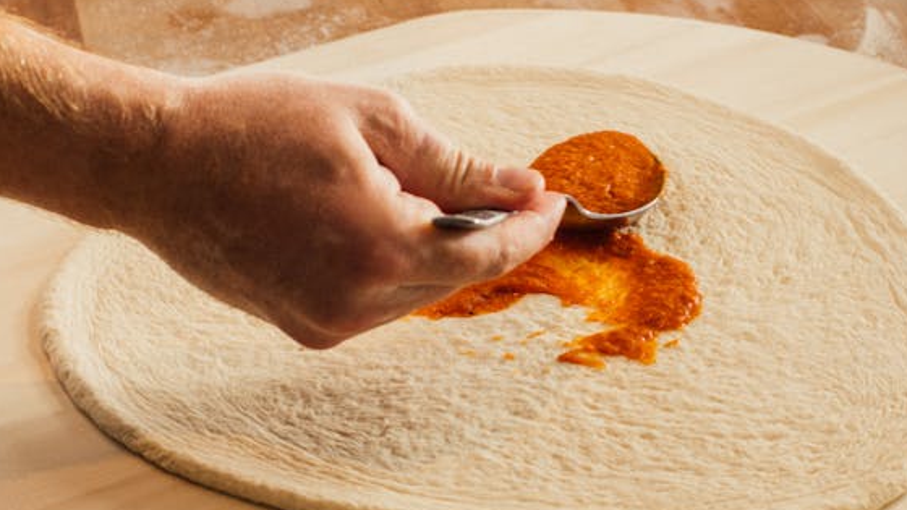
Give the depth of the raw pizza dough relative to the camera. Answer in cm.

80.2

